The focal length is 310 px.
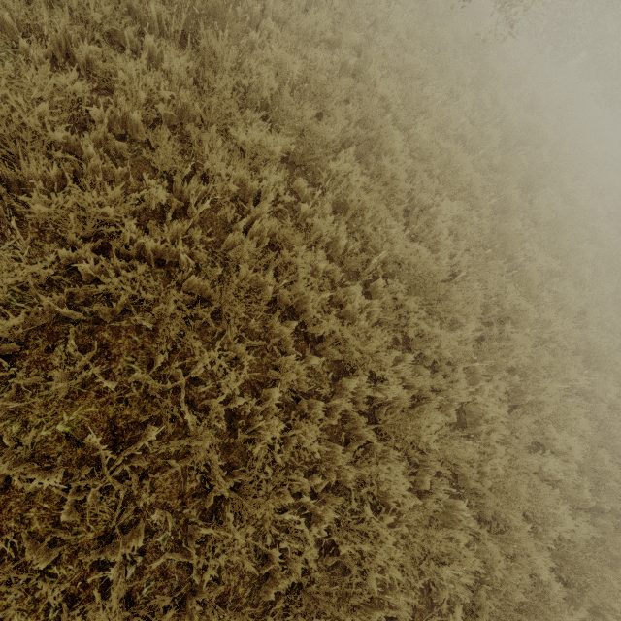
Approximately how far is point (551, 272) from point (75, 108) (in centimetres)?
946

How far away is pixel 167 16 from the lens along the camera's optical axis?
3.73 metres

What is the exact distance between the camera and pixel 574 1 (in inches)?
464

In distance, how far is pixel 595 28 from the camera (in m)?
13.6

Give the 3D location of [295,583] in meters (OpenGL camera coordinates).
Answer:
(-0.14, -2.51, -2.85)

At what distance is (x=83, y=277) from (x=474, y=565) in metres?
4.72

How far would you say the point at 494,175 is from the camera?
7430mm

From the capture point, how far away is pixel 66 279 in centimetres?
270

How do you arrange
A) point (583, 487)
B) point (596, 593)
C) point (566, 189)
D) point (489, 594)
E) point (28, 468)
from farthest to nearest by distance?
1. point (566, 189)
2. point (583, 487)
3. point (596, 593)
4. point (489, 594)
5. point (28, 468)

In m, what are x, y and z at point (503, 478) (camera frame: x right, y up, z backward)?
(2.52, -2.21, -4.07)

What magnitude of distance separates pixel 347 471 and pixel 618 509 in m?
5.70

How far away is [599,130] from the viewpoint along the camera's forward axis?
1493cm

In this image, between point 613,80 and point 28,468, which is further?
point 613,80

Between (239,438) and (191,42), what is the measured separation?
17.1 feet

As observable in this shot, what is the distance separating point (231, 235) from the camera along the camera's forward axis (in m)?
3.37

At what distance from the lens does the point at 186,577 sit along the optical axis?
248 cm

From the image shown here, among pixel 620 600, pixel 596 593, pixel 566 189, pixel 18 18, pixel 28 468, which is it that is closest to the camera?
pixel 28 468

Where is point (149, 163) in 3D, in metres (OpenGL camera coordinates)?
(-1.77, 1.62, -3.43)

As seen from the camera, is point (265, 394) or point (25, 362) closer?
point (25, 362)

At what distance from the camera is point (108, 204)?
2.63 metres

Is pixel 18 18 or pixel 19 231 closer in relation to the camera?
pixel 19 231

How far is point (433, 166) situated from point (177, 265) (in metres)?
5.23

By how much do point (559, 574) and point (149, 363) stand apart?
6.43m
